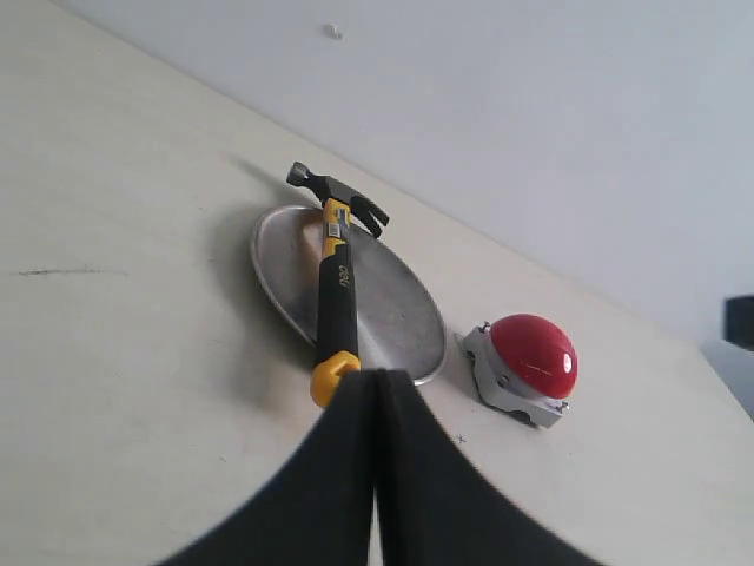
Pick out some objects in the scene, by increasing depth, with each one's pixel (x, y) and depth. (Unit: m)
black and orange hammer: [337, 344]; 0.381 m
gray metal bowl: [401, 326]; 0.517 m

